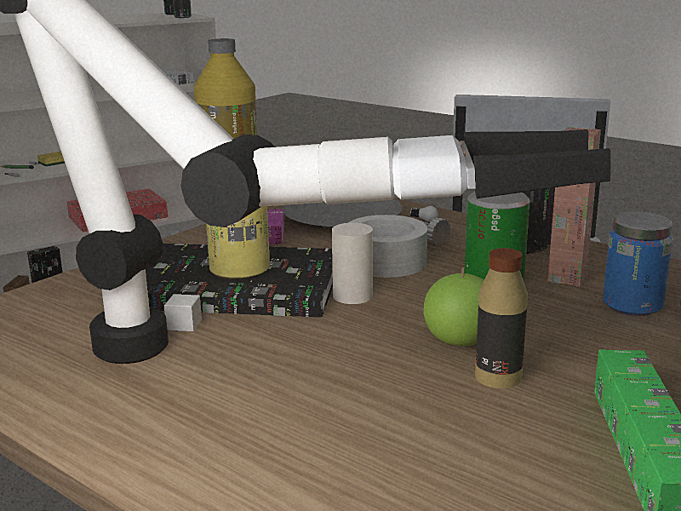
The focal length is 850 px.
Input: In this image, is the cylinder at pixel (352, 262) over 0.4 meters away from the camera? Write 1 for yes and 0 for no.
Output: 1
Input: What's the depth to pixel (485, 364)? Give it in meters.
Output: 0.807 meters.
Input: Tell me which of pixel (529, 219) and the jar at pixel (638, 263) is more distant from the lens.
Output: Pixel (529, 219).
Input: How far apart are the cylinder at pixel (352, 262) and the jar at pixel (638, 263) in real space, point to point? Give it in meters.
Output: 0.316 meters.
